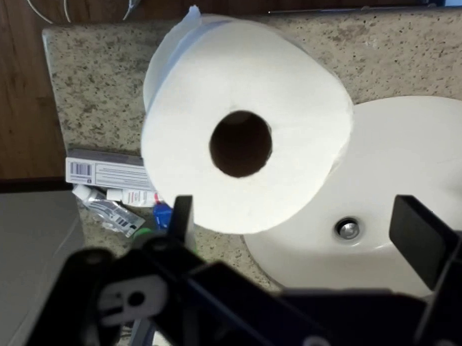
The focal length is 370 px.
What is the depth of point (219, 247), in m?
0.53
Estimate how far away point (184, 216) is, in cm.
13.6
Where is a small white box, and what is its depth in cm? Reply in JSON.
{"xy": [109, 170], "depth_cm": 44.5}
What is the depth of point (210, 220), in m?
0.25
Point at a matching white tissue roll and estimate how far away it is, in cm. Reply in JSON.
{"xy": [267, 125], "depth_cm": 22.1}
